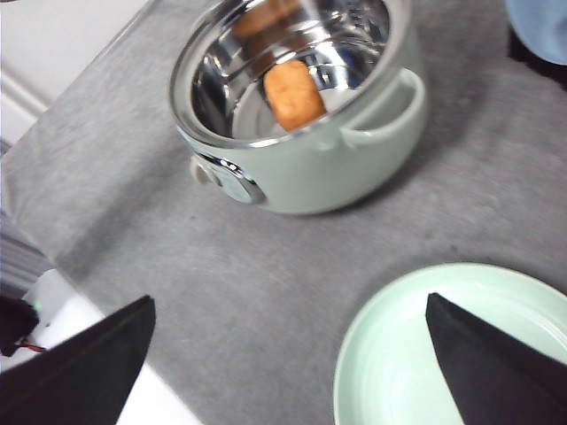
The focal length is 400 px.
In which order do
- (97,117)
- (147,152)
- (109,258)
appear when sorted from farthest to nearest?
(97,117) > (147,152) > (109,258)

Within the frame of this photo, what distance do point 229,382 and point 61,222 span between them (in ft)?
1.228

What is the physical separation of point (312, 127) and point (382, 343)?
18.4 cm

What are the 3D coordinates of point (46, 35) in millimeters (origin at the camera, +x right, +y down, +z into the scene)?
(-678, -487, 1112)

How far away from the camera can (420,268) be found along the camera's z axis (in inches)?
14.14

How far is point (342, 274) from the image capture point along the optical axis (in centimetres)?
38.5

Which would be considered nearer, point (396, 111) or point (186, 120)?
point (396, 111)

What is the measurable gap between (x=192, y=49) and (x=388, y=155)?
242 mm

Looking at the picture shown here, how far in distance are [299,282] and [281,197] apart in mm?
89

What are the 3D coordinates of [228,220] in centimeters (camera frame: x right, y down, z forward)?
(-7.4, 1.1, 46.9)

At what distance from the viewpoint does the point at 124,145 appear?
2.027 ft

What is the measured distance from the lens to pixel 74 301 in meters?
0.500

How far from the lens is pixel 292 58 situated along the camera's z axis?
0.475m

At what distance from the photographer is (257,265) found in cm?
42.5

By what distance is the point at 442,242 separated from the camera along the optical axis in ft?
1.192

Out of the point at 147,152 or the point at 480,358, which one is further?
the point at 147,152

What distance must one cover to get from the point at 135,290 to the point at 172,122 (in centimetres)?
26.1

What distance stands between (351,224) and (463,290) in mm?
124

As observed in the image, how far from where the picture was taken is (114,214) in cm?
54.9

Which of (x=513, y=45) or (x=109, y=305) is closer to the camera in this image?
(x=513, y=45)

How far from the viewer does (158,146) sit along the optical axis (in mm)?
586

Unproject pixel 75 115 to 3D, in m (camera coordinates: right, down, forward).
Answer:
(-0.382, -0.170, 0.715)

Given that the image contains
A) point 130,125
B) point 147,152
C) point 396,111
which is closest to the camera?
point 396,111
